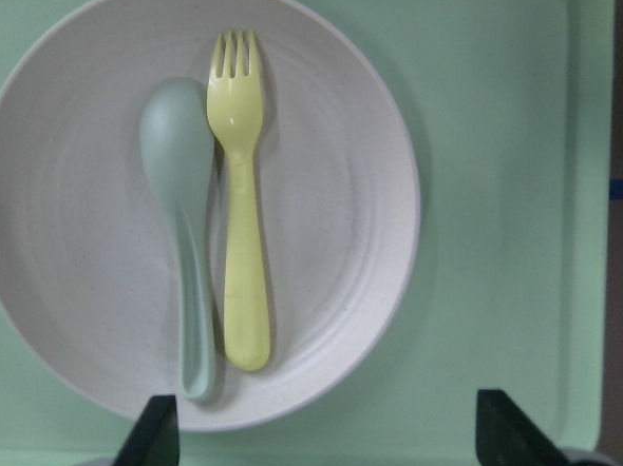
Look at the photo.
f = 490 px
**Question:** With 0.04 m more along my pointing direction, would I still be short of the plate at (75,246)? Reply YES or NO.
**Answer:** YES.

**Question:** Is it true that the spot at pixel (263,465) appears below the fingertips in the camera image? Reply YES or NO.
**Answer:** YES.

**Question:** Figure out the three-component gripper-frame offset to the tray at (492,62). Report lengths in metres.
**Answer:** 0.086 m to the right, then 0.129 m up, then 0.090 m forward.

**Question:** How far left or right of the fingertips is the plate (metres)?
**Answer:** 0.118 m to the left.

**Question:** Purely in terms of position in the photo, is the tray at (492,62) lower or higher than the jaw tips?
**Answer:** Higher.

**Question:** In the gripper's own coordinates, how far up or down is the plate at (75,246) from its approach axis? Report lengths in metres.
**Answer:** 0.040 m up.

